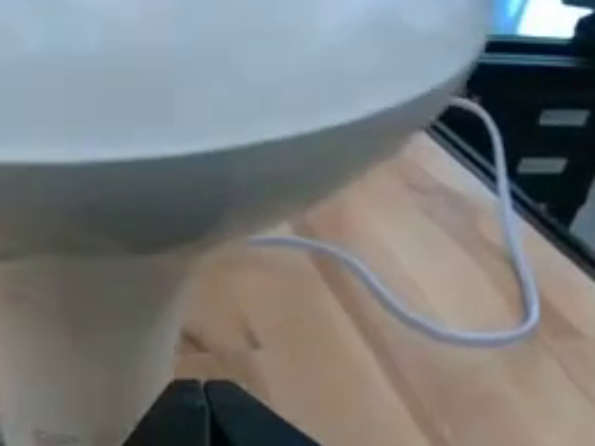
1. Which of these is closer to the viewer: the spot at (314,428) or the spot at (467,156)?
spot at (314,428)
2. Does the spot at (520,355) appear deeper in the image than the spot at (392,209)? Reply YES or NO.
NO
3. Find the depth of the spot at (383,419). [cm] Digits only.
27.6
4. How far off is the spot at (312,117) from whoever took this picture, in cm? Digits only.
8.9
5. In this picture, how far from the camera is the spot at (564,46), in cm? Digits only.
67.4
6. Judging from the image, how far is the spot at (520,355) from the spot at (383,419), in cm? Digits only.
8.2
